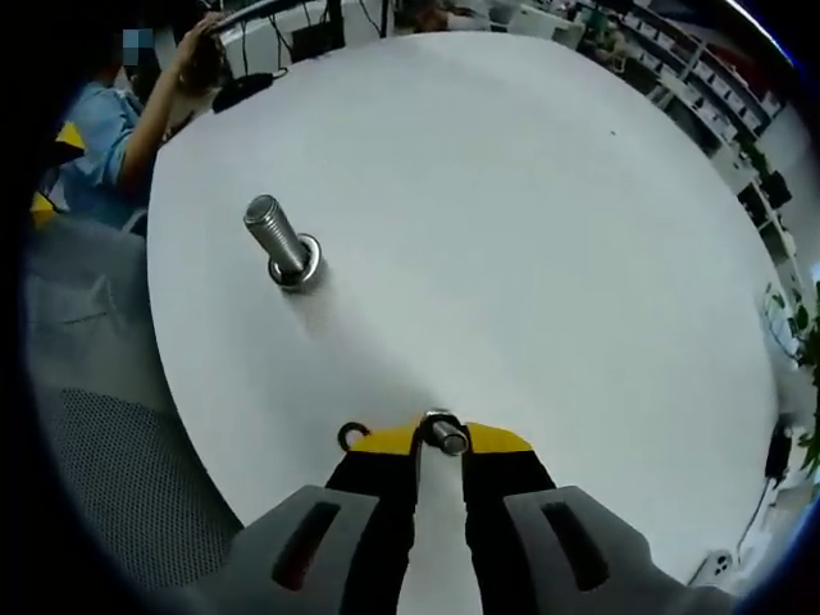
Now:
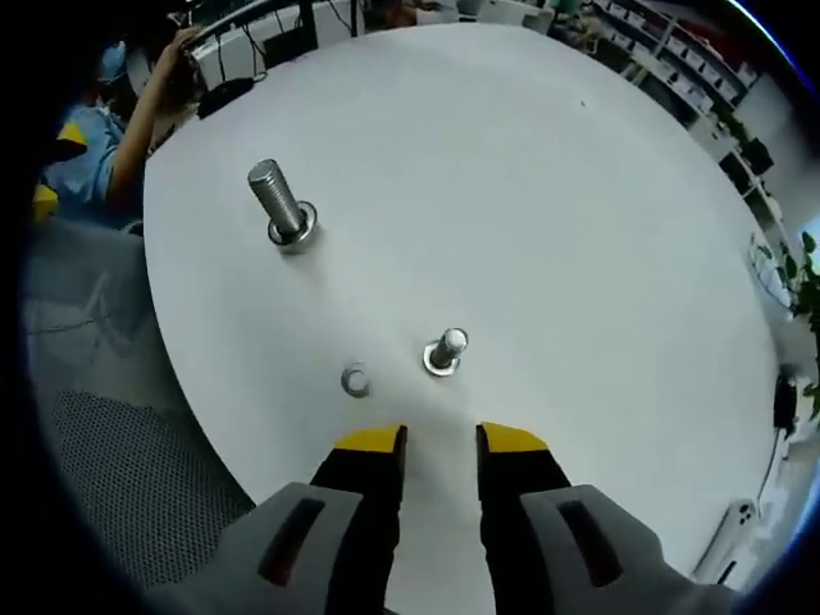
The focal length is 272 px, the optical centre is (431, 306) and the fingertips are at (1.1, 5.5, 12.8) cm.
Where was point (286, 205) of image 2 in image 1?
[287, 245]
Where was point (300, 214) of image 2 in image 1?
[303, 251]
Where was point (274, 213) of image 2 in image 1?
[274, 252]
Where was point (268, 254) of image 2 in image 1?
[268, 290]
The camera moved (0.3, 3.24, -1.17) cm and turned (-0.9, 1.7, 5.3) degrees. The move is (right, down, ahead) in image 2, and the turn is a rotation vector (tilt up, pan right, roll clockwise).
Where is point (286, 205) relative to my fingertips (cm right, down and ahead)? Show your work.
Same point in image 1: (287, 245)
Lens distortion: too large to triangulate
Estimated depth ~ 13.4 cm
Right of the camera ~ -8.4 cm
Down from the camera ~ -5.9 cm
From the fingertips = (right, down, depth) - fingertips = (-8.4, -5.9, 13.4) - (1.1, 5.5, 12.8) = (-9.5, -11.4, 0.6) cm
Would the fingertips close on that exact spot? no
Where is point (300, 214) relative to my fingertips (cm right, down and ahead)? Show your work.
Same point in image 1: (303, 251)
Lens distortion: too large to triangulate
Estimated depth ~ 15.0 cm
Right of the camera ~ -8.2 cm
Down from the camera ~ -5.8 cm
From the fingertips = (right, down, depth) - fingertips = (-8.2, -5.8, 15.0) - (1.1, 5.5, 12.8) = (-9.3, -11.3, 2.2) cm
Would the fingertips close on that exact spot? no
